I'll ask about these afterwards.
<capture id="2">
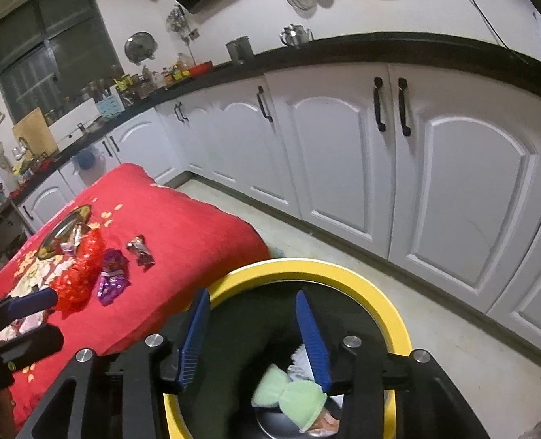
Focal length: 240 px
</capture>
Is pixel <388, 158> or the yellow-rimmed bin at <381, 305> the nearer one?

yellow-rimmed bin at <381, 305>

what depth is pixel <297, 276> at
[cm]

29

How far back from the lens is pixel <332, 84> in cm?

51

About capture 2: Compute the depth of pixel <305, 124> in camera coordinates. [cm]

67

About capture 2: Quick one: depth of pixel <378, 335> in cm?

22

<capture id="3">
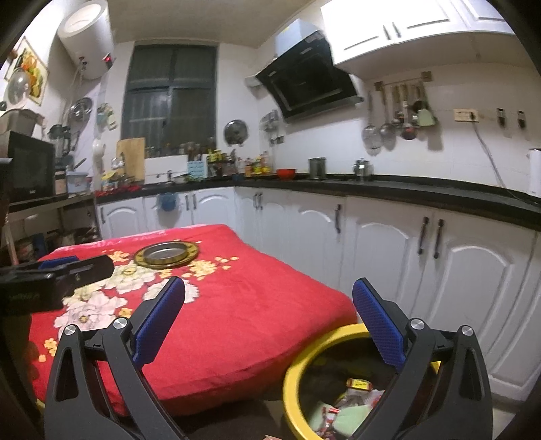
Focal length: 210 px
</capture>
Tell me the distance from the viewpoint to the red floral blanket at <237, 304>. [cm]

34

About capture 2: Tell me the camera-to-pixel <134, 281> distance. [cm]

26

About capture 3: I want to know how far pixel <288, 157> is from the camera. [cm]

202

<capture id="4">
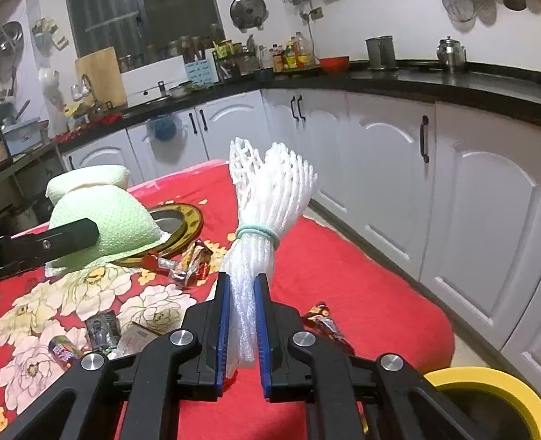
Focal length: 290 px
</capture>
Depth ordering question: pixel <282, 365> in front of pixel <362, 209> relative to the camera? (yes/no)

Yes

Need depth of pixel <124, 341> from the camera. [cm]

26

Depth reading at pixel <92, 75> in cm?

158

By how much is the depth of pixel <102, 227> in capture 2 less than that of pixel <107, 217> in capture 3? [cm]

94

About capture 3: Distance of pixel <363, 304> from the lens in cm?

10

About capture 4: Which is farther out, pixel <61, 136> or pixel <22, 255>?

pixel <61, 136>

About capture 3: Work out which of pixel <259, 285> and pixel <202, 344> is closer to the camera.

pixel <202, 344>

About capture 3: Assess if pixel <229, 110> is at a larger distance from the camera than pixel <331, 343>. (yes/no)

Yes

